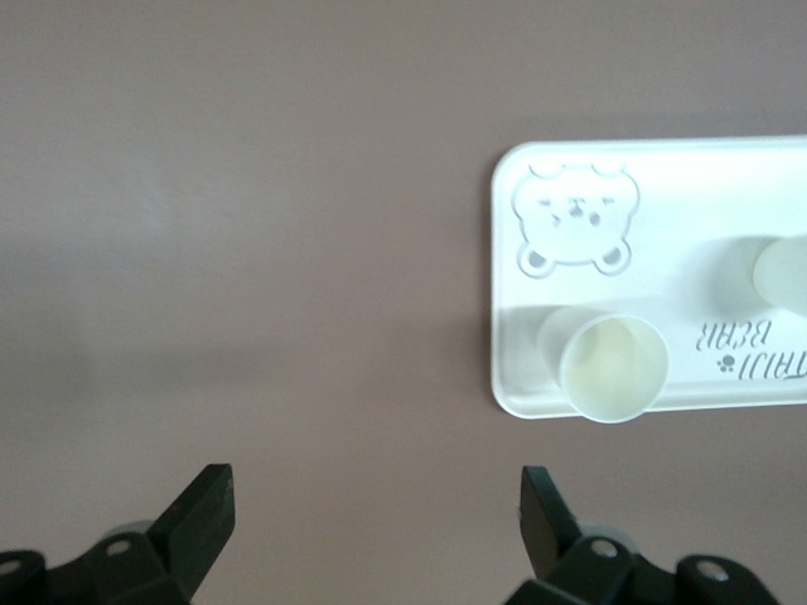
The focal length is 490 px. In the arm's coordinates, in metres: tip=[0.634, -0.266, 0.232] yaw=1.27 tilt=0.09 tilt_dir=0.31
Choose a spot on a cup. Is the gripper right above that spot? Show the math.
Cup: at (779, 270)
Where the gripper would land: (380, 337)
Offset right in the image ~ 0.315 m
Offset up in the image ~ 0.052 m
Image right, in the arm's axes = (cos(yaw), sin(yaw)) = (cos(1.27), sin(1.27)) = (0.296, 0.955)
Image up, in the arm's axes = (-sin(yaw), cos(yaw)) = (-0.955, 0.296)
Move = offset right * image right + offset up * image up = 0.315 * (0.296, 0.955) + 0.052 * (-0.955, 0.296) = (0.044, 0.316) m
New position = tip + move = (0.634, -0.266) + (0.044, 0.316) = (0.678, 0.050) m
Length of the move = sqrt(0.044**2 + 0.316**2) = 0.319 m
Lined up (within 0.02 m)? 0.319 >= 0.02, so no
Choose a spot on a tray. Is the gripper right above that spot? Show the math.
Tray: at (679, 217)
Where the gripper would land: (380, 337)
Offset right in the image ~ 0.243 m
Offset up in the image ~ 0.093 m
Image right, in the arm's axes = (cos(yaw), sin(yaw)) = (cos(1.27), sin(1.27)) = (0.296, 0.955)
Image up, in the arm's axes = (-sin(yaw), cos(yaw)) = (-0.955, 0.296)
Move = offset right * image right + offset up * image up = 0.243 * (0.296, 0.955) + 0.093 * (-0.955, 0.296) = (-0.017, 0.260) m
New position = tip + move = (0.634, -0.266) + (-0.017, 0.260) = (0.617, -0.006) m
Length of the move = sqrt((-0.017)**2 + 0.260**2) = 0.261 m
Lined up (within 0.02 m)? 0.261 >= 0.02, so no
